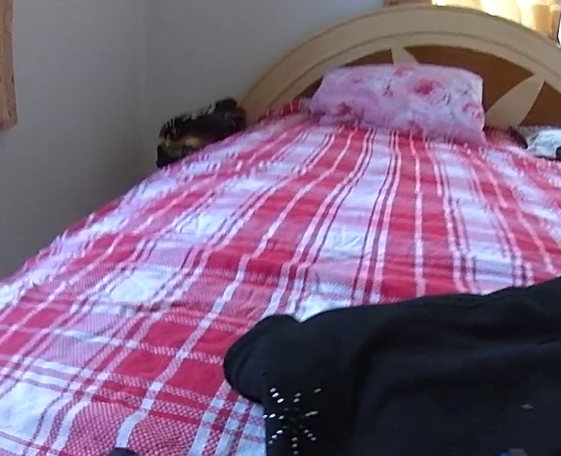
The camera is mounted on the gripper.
**Question:** What distance is the spot at pixel (193,302) from the camera at? Use a full sentence.
**Answer:** The camera sees the spot at pixel (193,302) at a depth of 33.9 cm.

**Question:** What's the depth of the spot at pixel (440,198) in this frame? Use a full sentence.
**Answer:** Relative to the camera, the spot at pixel (440,198) sits at a depth of 63.6 cm.

**Question:** How far is the spot at pixel (152,115) from me, looking through this camera? Use a full sentence.
**Answer:** Looking through the camera, the spot at pixel (152,115) is about 196.8 cm away.

